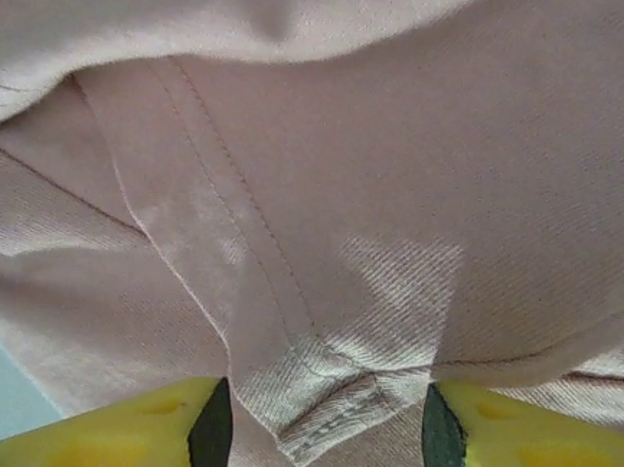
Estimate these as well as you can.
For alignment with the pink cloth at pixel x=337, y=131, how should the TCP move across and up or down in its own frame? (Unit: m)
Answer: Go 0.002 m to the right and 0.036 m up.
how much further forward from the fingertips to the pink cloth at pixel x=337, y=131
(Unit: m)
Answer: Around 0.033 m to go.
